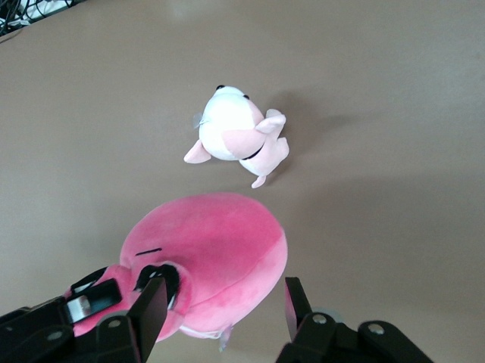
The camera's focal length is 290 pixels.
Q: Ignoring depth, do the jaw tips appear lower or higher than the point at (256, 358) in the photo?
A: higher
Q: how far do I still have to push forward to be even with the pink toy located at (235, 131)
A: 10.8 in
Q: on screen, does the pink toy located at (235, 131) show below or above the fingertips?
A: above
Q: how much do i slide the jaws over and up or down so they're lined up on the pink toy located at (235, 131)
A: 0.0 in to the right / 4.0 in up
